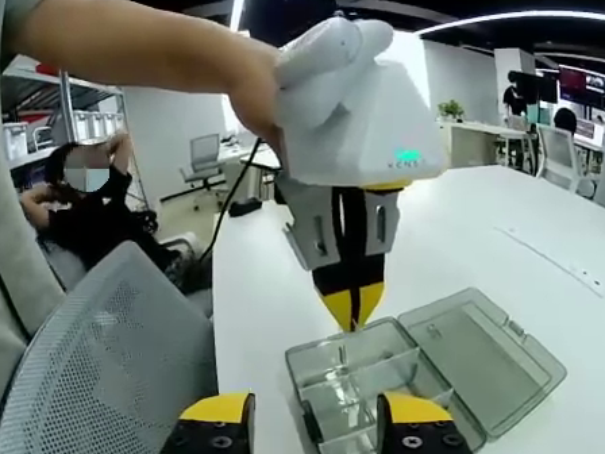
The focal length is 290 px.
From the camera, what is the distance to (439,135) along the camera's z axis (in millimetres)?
109

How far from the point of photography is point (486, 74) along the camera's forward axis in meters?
4.351

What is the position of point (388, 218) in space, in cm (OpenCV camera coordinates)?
(5.8, -0.7, 18.9)

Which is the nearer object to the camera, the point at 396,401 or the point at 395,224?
the point at 396,401

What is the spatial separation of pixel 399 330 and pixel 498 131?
3804 millimetres

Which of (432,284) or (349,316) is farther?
(432,284)

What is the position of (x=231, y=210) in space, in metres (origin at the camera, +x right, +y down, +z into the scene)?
(-0.194, -0.049, 0.768)

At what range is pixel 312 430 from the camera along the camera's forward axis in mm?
175

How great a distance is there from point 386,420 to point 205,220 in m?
3.167

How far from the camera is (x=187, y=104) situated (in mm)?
3719

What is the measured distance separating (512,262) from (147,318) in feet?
1.812

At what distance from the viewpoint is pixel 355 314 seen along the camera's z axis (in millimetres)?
204

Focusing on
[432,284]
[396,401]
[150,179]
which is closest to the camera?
[396,401]

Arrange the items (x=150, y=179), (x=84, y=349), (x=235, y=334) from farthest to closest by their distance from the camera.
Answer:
(x=150, y=179), (x=235, y=334), (x=84, y=349)

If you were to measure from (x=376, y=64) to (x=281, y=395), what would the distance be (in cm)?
28.3

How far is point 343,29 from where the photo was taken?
3.35 inches

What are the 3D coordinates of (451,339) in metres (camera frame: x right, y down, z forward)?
(0.158, 0.114, 0.253)

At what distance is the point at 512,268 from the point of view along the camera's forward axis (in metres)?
0.381

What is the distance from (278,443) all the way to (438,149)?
0.254 metres

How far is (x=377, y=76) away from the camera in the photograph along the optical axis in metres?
0.099

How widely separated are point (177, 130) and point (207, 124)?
0.459 m

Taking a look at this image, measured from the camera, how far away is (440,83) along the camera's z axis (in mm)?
4373

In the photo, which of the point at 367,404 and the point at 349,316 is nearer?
the point at 349,316
